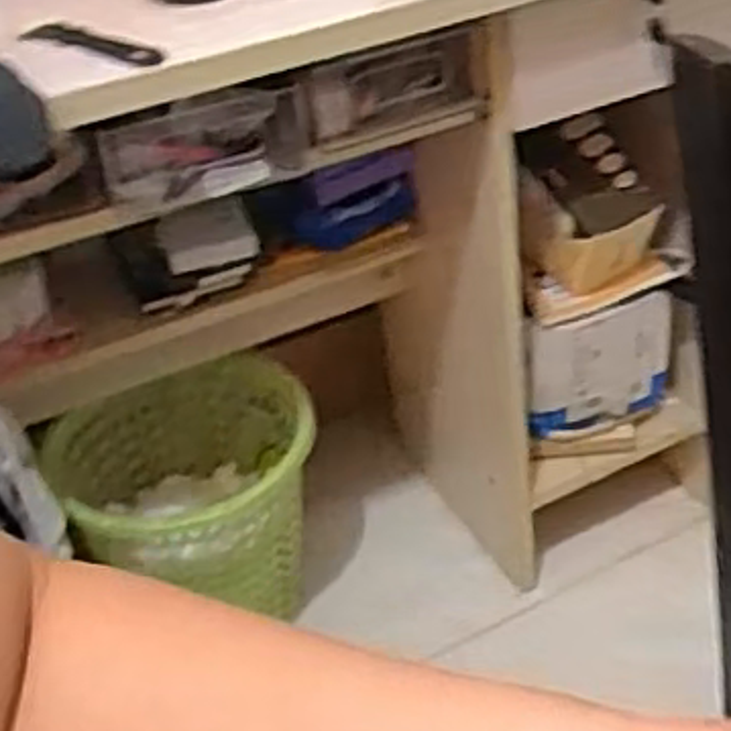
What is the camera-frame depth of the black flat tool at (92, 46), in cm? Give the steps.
Edge pixels: (31, 28), (164, 60)
True size parallel to the image plane ~ 9.6 cm
Apparent size = sqrt((164 - 31)**2 + (60 - 28)**2) = 137 px
Focal length ~ 1170 px
Depth = focal length * true size / apparent size = 1170 * 9.6 / 137 = 82.0 cm
